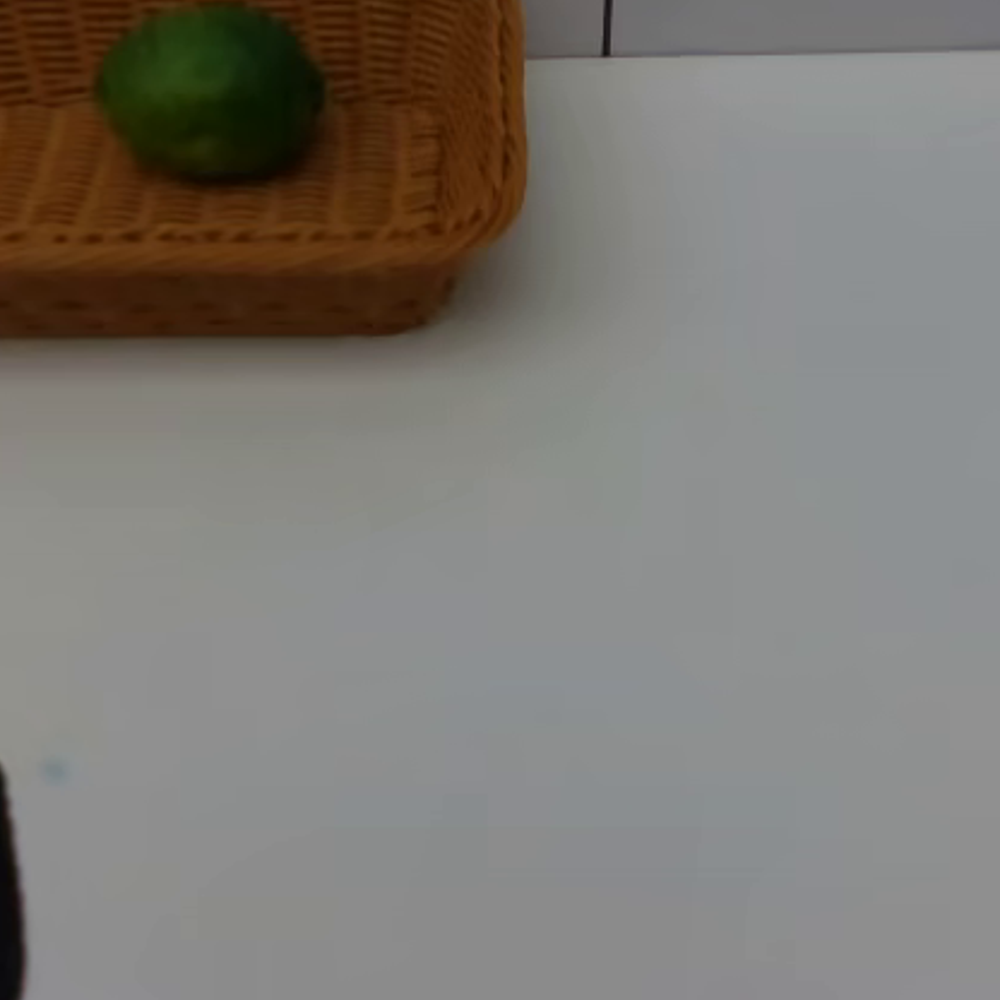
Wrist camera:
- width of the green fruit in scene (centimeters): 9.1
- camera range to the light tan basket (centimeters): 49.8
